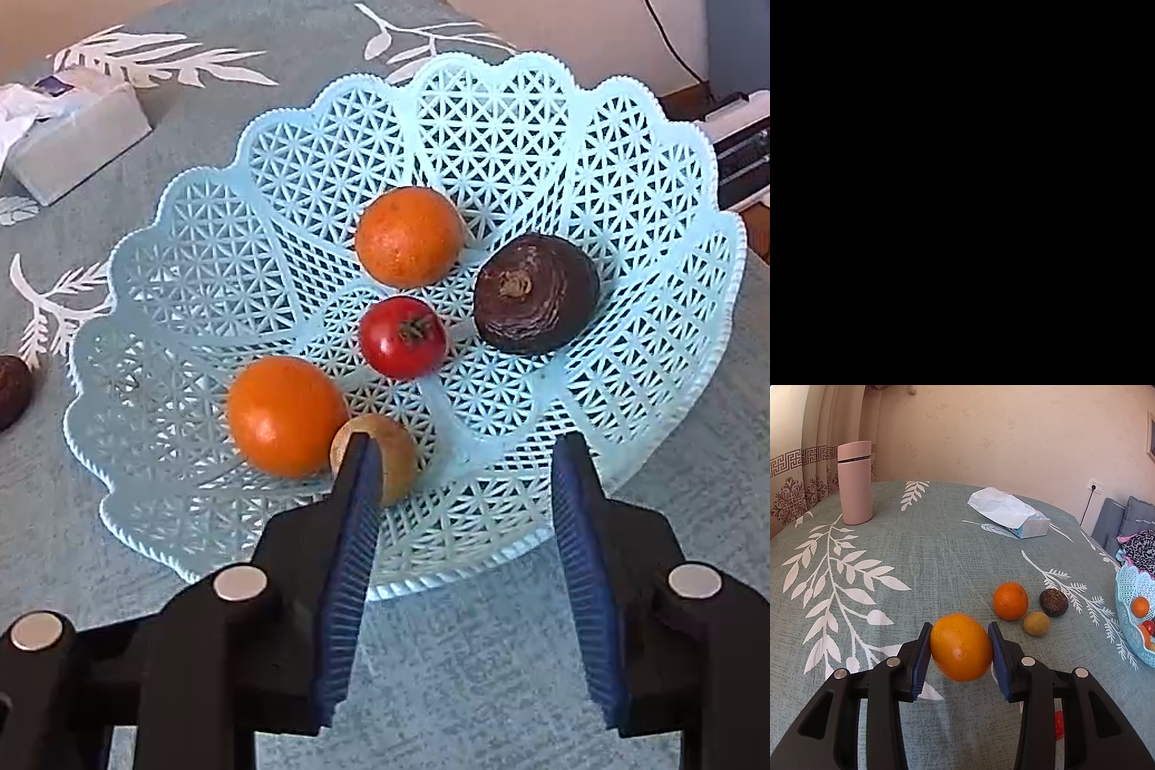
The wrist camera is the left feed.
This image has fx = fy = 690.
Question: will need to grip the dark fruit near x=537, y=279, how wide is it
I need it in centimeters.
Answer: About 4.0cm

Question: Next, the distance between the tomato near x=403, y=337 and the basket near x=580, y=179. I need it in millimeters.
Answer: About 89mm

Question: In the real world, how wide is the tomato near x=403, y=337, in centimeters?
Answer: About 2.8cm

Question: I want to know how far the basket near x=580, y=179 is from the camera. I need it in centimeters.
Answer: About 24.6cm

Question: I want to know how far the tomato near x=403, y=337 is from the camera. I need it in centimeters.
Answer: About 21.4cm

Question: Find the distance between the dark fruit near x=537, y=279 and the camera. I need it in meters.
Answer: About 0.213m

